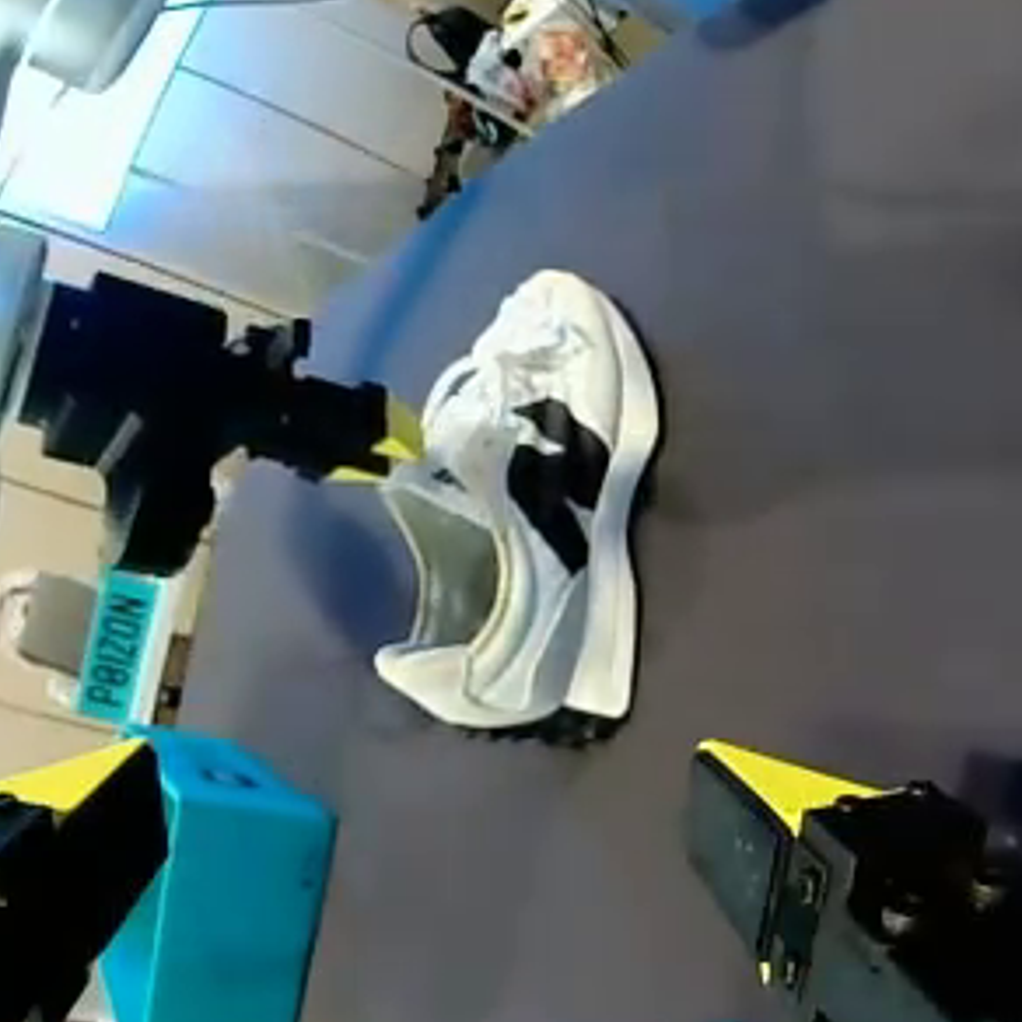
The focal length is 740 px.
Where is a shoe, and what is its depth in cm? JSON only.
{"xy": [516, 502], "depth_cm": 35.8}
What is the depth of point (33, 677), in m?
2.236
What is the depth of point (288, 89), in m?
2.489
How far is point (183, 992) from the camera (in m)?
0.485
